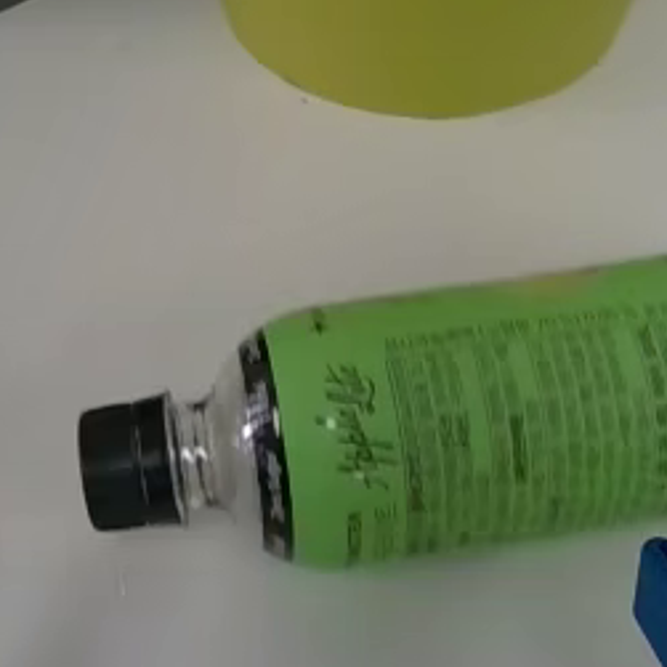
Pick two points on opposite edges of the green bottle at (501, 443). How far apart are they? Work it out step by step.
Real size: about 5.9 cm
Endpoints: (478, 287), (515, 536)
Size in the image = sqrt((515 - 478)^2 + (536 - 287)^2) = 252 px
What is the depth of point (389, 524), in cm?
23.2
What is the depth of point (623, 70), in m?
0.36
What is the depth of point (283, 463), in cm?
22.4
